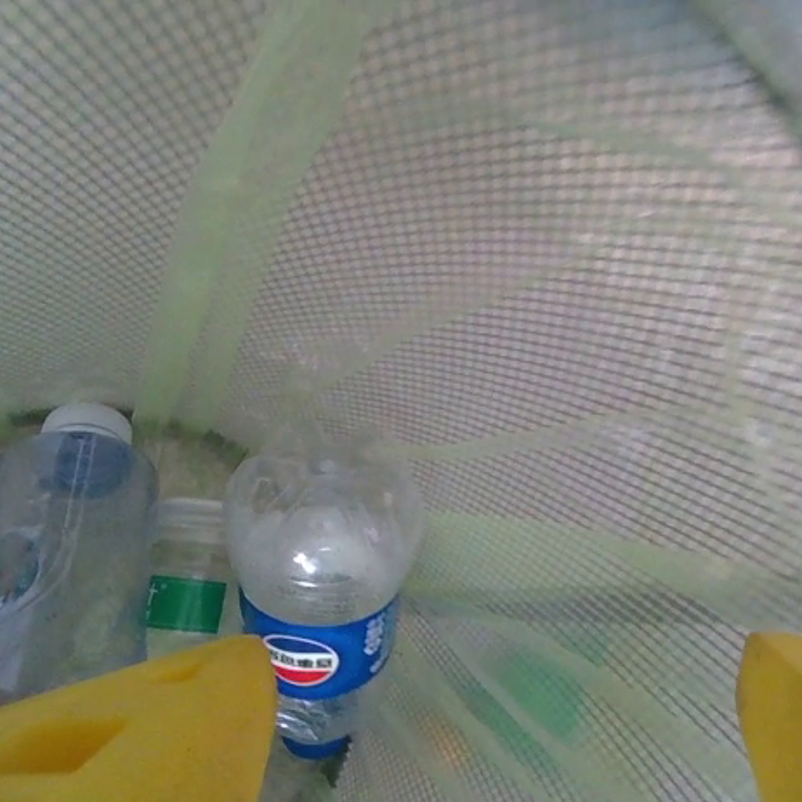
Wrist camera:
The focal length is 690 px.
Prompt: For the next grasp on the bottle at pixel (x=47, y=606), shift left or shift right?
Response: left

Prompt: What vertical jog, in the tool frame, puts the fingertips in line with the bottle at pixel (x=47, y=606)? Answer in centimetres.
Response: 7.8 cm down

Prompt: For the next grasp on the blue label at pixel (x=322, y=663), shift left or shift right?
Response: left

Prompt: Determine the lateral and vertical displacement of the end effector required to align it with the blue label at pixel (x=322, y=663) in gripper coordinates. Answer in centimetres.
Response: 6.0 cm to the left, 10.1 cm down

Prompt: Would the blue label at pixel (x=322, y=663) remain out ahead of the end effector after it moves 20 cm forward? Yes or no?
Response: no

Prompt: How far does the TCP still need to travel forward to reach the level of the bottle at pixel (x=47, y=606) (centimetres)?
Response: 9.9 cm

